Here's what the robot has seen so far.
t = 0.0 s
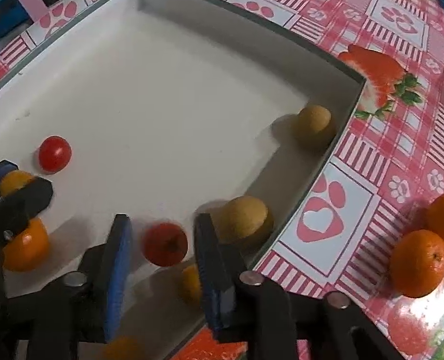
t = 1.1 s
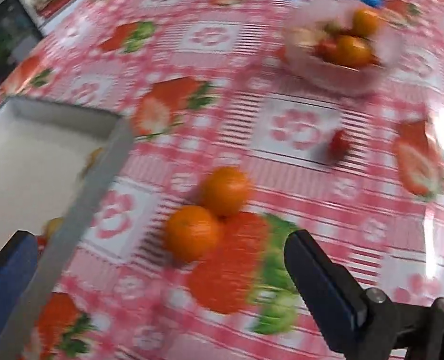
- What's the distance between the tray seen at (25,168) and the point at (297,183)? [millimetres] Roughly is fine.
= 280
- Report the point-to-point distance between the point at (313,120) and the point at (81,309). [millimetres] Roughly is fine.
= 250
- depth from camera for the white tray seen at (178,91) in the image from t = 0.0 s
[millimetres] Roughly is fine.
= 200
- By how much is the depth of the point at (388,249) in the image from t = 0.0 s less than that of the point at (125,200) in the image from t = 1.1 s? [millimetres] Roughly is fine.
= 78
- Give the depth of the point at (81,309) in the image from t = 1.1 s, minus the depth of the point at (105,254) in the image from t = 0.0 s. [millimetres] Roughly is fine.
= 102
